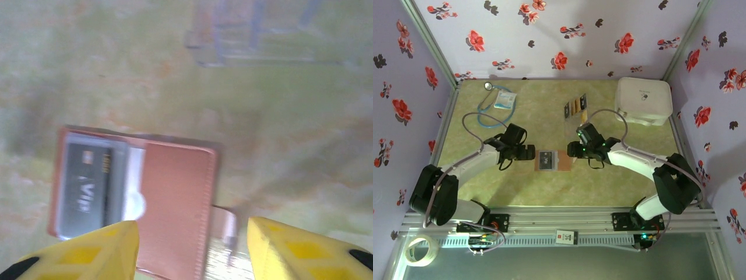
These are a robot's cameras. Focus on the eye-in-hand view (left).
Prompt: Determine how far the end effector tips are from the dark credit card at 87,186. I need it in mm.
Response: Around 135 millimetres

